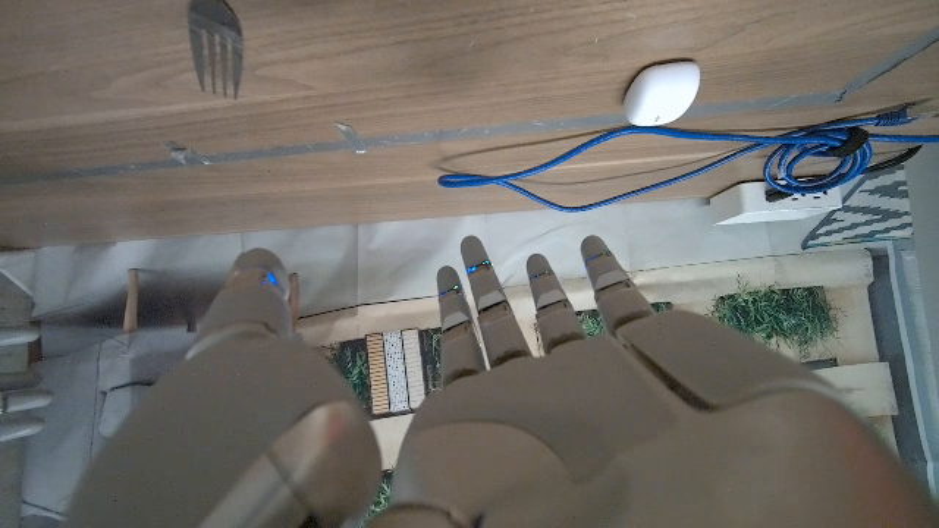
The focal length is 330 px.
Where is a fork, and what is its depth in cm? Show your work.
Location: (216, 38)
Edge pixels: (191, 49), (242, 49)
Span in pixels = 242 - 191 = 51 px
Actual span: about 3.0 cm
Distance = focal length * actual span / span in pixels = 330 * 3.0 / 51 = 19.4 cm
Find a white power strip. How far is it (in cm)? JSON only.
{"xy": [738, 206], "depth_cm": 50.8}
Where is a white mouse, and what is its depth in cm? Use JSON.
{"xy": [663, 88], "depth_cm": 24.1}
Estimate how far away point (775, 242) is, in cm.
58.7
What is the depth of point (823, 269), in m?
0.592
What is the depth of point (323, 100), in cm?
25.8
